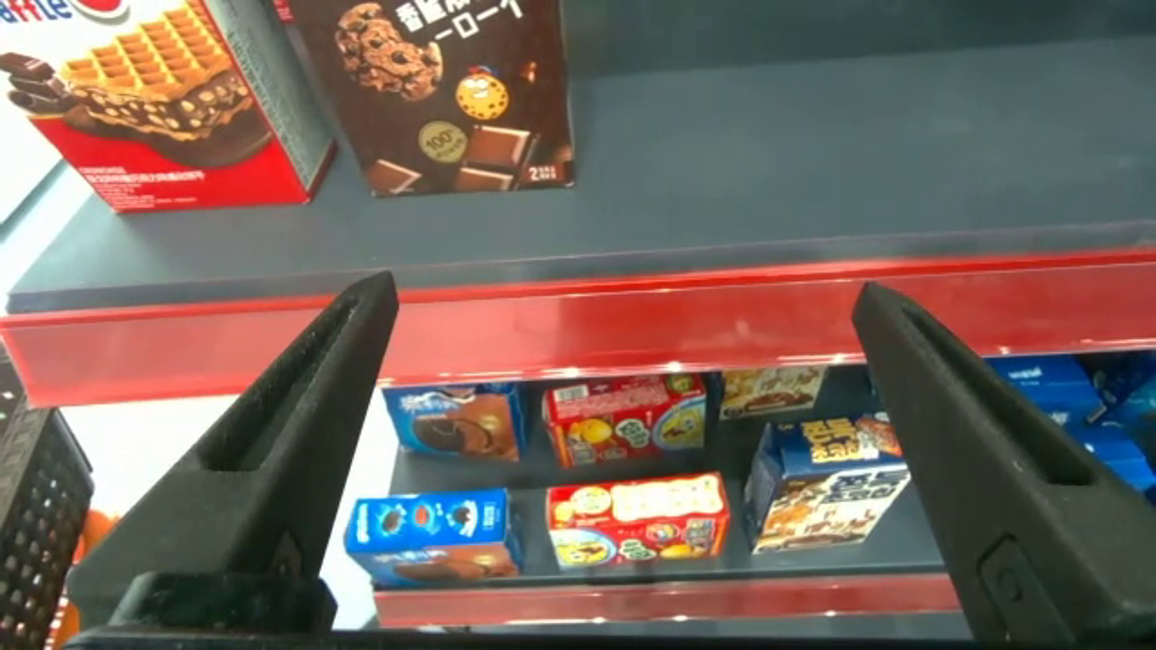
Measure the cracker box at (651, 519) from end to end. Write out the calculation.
Actual span ≈ 14.1 cm
Edges: (549, 529), (729, 513)
Span in pixels = √((729 − 549)² + (529 − 513)²) = 181 px
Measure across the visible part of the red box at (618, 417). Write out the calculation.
Actual span ≈ 14.2 cm
Edges: (547, 427), (705, 406)
Span in pixels = √((705 − 547)² + (427 − 406)²) = 159 px
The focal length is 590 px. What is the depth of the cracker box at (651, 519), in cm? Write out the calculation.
Distance = focal length × actual span / span in pixels = 590 × 14.1 / 181 = 46.0 cm
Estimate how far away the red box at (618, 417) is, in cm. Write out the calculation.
Distance = focal length × actual span / span in pixels = 590 × 14.2 / 159 = 52.7 cm
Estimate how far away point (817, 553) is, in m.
0.49
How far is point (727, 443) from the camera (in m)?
0.56
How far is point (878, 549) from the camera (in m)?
0.49
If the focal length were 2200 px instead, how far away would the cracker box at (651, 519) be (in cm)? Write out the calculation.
Distance = focal length × actual span / span in pixels = 2200 × 14.1 / 181 = 171.4 cm
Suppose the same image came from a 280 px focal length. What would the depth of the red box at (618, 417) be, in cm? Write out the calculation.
Distance = focal length × actual span / span in pixels = 280 × 14.2 / 159 = 25.0 cm
